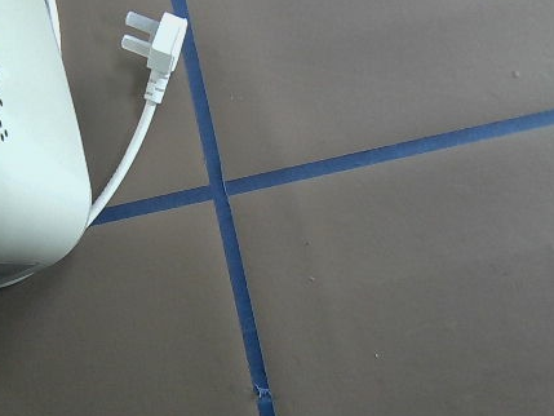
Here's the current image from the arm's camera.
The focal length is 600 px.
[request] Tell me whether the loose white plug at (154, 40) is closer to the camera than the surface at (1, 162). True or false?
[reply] false
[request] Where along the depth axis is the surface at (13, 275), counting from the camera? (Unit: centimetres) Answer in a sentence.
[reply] The distance from the camera to the surface at (13, 275) is 34 centimetres.
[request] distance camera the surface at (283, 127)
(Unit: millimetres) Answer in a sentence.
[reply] The range from the camera to the surface at (283, 127) is 398 millimetres.
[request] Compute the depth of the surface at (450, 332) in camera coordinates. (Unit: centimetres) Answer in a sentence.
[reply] The depth of the surface at (450, 332) is 39 centimetres.
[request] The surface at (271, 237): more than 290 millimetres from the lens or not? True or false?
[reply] true
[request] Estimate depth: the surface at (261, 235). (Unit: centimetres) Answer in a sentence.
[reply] Looking through the camera, the surface at (261, 235) is about 39 centimetres away.
